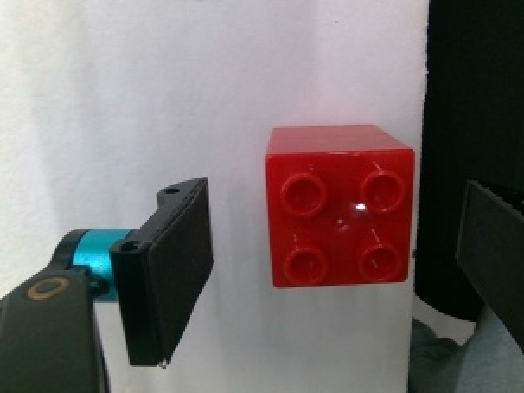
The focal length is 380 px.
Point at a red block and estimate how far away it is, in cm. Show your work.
Pixel: (339, 205)
Endpoints: (268, 208), (412, 202)
Apparent span = √((412 - 268)² + (208 - 202)²) = 144 px
Physical span ≈ 2.9 cm
Distance from the camera = focal length · physical span / apparent span = 380 · 2.9 / 144 = 7.7 cm
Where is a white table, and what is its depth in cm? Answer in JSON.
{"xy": [63, 89], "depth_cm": 11.7}
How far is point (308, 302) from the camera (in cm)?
13.7
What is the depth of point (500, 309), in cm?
8.4
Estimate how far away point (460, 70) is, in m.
0.20
